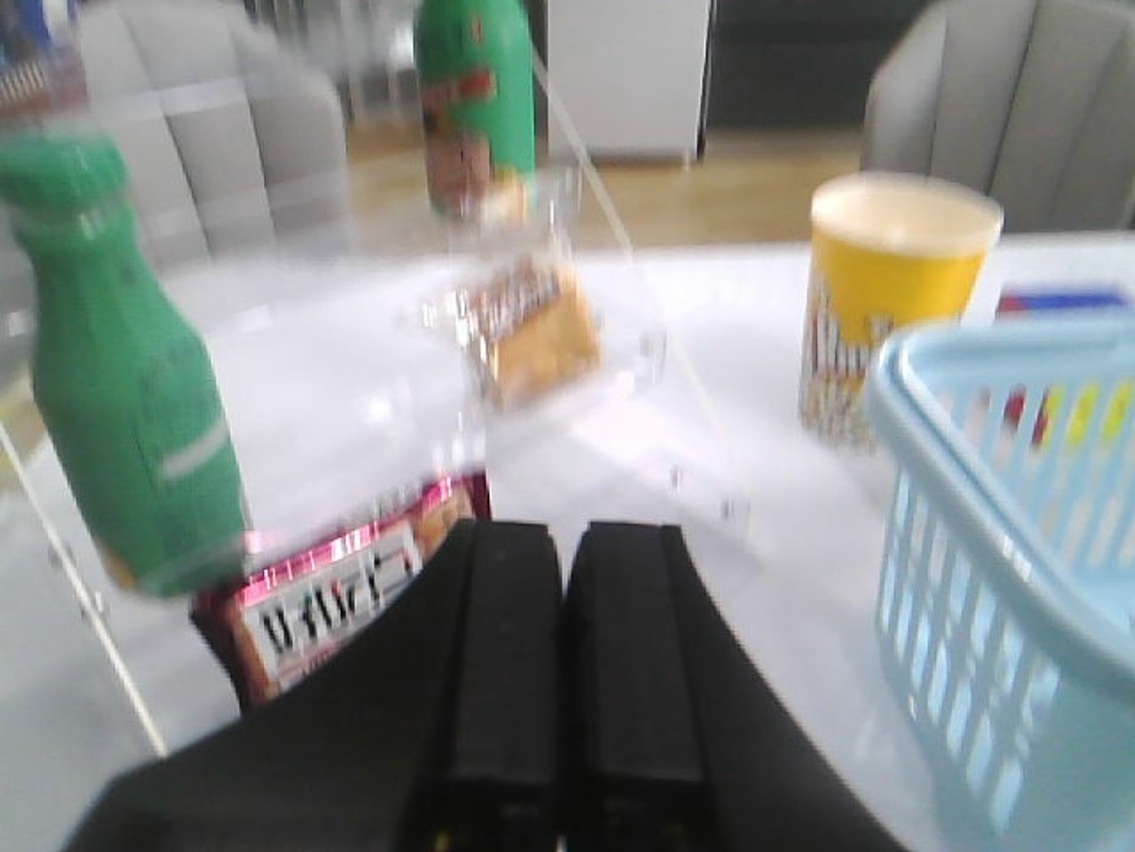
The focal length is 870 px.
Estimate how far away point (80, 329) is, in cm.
32.0
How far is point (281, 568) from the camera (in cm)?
37.1
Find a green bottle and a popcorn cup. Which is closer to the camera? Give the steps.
Green bottle: at (125, 386), depth ~ 32.9 cm
Popcorn cup: at (905, 274), depth ~ 55.0 cm
Comparison: 32.9 < 55.0
Closer: green bottle
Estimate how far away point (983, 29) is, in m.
1.543
